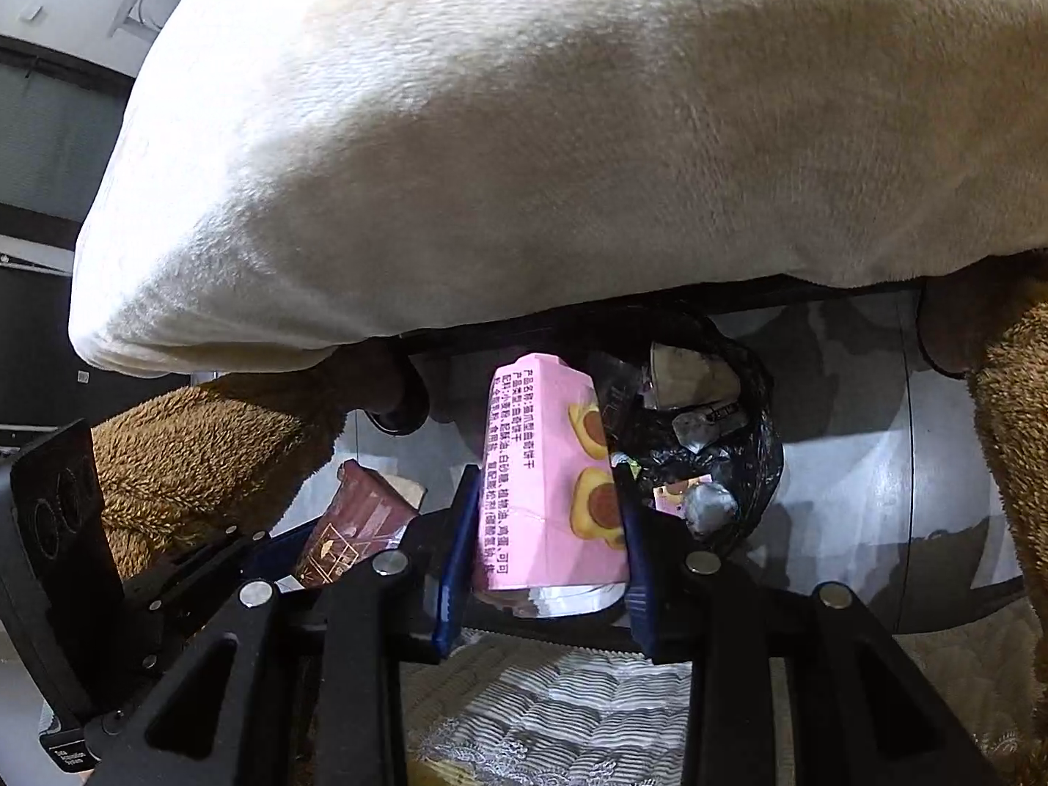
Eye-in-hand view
Wider than 6cm? I mean the pink carton. Write 1 for yes and 0 for no.
=> 0
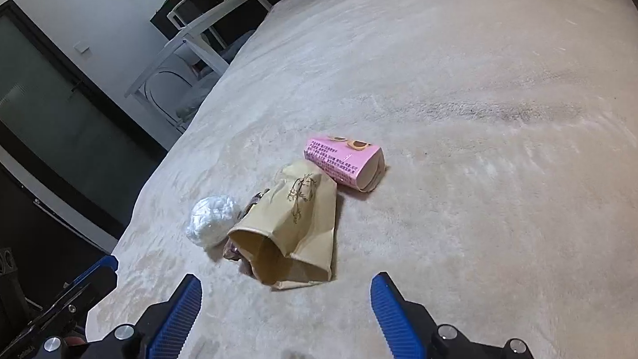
Wider than 4cm? I mean the beige paper bag seen at x=285, y=236. Write 1 for yes and 0 for no.
=> 1
